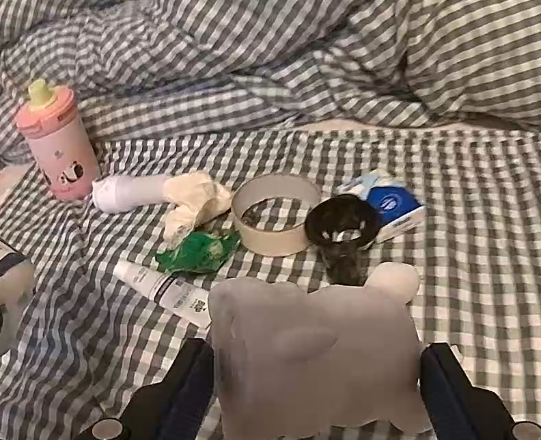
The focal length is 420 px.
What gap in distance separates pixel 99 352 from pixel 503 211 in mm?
375

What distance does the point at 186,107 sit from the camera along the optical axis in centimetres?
51.9

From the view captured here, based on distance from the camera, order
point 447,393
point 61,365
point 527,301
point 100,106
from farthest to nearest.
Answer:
point 100,106 → point 61,365 → point 527,301 → point 447,393

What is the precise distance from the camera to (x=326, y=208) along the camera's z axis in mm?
340

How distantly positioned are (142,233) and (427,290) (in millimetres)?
280

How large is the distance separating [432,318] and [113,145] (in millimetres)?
477

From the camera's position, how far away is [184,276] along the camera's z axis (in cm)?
36.6

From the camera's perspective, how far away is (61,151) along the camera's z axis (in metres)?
0.472

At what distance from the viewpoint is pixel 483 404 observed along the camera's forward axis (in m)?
0.076

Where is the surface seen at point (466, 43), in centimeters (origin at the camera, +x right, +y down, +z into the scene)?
(19.7, -18.6, 37.4)

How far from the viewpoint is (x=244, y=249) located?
377 millimetres

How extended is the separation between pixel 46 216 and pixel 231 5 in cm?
34.6

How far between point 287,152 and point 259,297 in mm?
370

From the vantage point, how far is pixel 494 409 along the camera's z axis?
73 millimetres

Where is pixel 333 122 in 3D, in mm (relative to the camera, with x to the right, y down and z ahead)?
(77, -123, 516)

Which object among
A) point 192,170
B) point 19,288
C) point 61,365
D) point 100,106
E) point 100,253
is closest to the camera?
point 19,288

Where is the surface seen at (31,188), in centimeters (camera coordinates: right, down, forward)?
(-34.9, -4.8, 54.1)

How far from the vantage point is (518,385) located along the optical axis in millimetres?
228

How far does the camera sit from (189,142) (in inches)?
21.02

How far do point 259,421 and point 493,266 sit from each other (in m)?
0.268

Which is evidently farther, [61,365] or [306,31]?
[306,31]

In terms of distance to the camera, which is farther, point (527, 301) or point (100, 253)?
point (100, 253)

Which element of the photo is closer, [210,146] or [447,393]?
[447,393]
